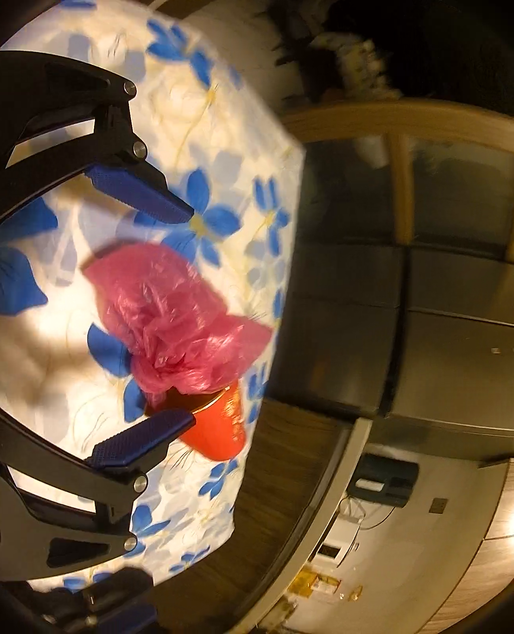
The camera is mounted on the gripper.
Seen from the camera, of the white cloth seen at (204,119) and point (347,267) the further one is point (347,267).
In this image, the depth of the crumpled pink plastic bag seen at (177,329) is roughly 0.129 m.
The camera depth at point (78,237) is 0.115 m.
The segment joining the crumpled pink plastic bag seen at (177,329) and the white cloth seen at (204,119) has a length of 0.192 m.
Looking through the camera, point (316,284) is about 0.951 m away.
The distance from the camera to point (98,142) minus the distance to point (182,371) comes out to -0.092 m.
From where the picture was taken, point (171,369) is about 0.140 m away.
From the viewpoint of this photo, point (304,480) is 0.655 m away.
